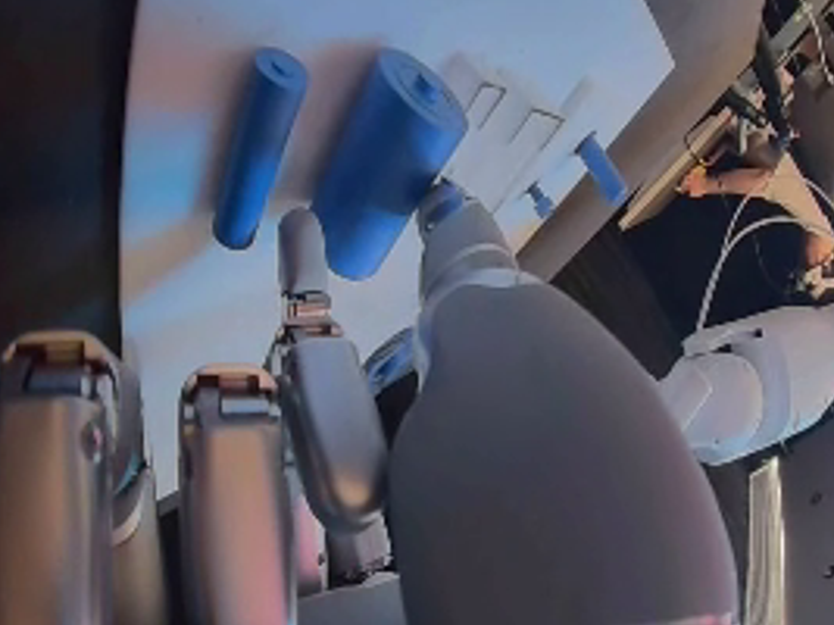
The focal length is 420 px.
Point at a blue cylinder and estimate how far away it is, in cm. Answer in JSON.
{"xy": [279, 85], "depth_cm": 8.9}
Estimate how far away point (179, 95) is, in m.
0.089
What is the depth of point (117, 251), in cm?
11.4
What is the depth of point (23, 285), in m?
0.096
